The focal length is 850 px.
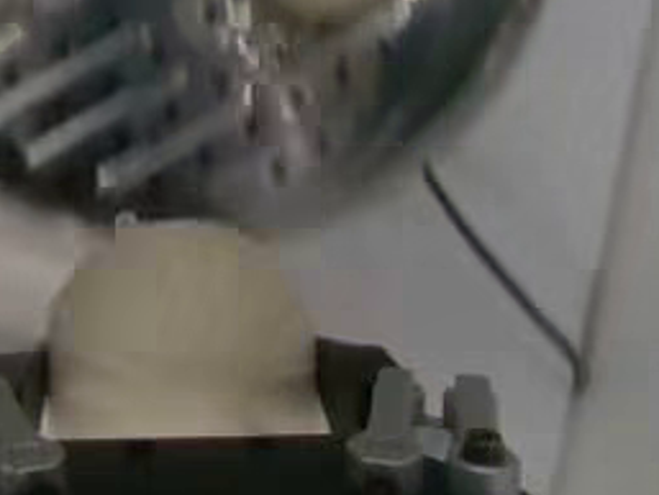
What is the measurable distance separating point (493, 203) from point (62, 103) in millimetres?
312

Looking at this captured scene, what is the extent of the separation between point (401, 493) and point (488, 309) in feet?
1.330

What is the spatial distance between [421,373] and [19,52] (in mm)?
319

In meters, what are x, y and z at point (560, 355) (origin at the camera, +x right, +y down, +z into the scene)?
(0.139, 0.066, 0.570)

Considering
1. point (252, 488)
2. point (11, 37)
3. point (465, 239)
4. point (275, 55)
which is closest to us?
point (252, 488)

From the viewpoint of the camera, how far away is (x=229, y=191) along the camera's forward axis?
1.157 ft

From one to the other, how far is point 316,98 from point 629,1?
12.98 inches

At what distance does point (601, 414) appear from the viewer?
557 millimetres

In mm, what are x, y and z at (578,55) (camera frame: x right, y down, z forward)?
(160, -128, 589)

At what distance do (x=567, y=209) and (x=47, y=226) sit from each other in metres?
0.387

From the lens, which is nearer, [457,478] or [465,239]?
[457,478]

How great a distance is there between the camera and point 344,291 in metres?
0.528

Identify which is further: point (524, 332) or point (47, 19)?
point (524, 332)

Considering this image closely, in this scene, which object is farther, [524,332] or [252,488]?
[524,332]

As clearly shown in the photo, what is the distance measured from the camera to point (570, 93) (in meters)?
0.585

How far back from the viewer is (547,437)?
56.3 centimetres

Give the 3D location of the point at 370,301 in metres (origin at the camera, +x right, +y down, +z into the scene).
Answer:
(0.022, 0.032, 0.532)

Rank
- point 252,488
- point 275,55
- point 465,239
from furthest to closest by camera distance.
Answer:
1. point 465,239
2. point 275,55
3. point 252,488

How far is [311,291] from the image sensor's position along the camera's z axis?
0.521 meters

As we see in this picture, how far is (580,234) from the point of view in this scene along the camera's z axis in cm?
58.0

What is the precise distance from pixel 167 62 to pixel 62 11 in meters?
0.049

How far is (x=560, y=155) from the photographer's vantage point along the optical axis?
0.580 meters

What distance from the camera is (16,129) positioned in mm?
326
